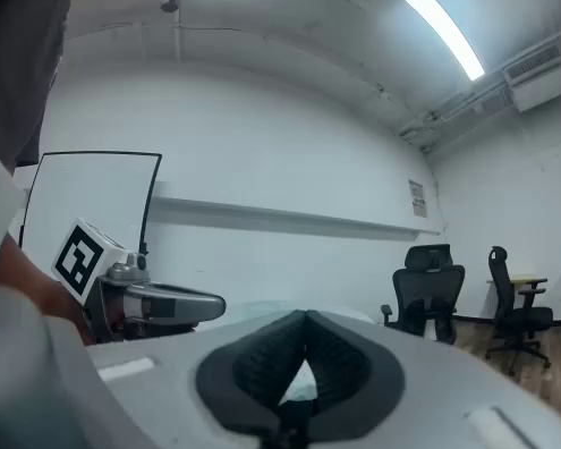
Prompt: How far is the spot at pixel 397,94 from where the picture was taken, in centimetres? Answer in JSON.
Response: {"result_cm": 167.9}

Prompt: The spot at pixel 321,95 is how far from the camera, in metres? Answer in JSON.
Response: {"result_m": 1.889}

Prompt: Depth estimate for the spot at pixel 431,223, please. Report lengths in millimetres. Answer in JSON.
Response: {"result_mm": 2123}

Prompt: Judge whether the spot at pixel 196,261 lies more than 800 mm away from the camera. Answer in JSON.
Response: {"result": true}

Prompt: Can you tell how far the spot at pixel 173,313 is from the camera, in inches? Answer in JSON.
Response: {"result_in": 5.8}

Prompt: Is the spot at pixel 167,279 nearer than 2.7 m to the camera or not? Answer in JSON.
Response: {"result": true}

